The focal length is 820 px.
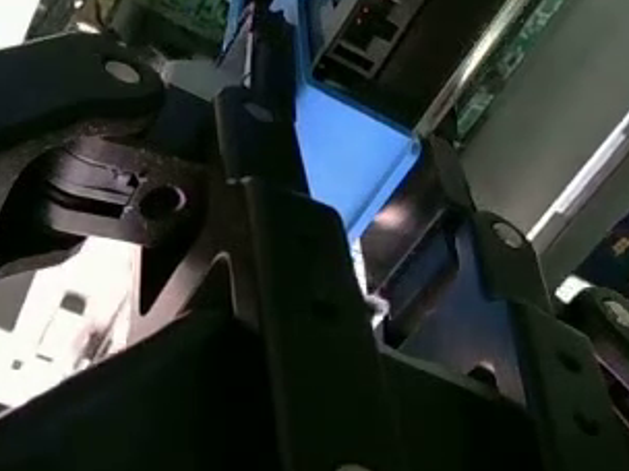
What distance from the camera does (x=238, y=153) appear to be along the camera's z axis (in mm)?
104

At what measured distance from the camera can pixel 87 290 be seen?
0.585 metres

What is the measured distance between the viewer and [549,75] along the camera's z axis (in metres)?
0.444

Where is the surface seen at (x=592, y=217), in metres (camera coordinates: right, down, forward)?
(0.121, -0.008, 0.362)

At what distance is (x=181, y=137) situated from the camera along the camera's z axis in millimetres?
110

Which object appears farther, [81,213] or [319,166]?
[319,166]

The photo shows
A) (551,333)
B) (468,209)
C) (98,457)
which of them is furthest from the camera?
(468,209)

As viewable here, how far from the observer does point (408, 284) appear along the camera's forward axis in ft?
0.432

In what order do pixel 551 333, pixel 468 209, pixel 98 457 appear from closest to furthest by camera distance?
pixel 98 457 → pixel 551 333 → pixel 468 209

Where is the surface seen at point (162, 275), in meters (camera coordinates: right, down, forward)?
(-0.020, 0.005, 0.110)

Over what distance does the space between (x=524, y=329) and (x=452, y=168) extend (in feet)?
0.146

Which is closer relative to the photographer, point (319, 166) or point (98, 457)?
point (98, 457)

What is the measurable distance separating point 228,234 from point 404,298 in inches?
1.77

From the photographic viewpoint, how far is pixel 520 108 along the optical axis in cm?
45.6

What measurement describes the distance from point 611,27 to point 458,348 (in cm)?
33.9

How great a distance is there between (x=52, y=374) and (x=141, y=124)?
1.907ft

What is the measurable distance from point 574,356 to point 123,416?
0.056 meters

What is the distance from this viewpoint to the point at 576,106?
397 millimetres

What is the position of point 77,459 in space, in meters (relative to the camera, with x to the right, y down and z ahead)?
(-0.019, 0.018, 0.066)

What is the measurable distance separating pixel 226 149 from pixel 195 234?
14 millimetres

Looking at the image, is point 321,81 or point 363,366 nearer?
point 363,366

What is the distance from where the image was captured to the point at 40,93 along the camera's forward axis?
9.3cm

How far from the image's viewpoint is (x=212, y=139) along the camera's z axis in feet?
0.362
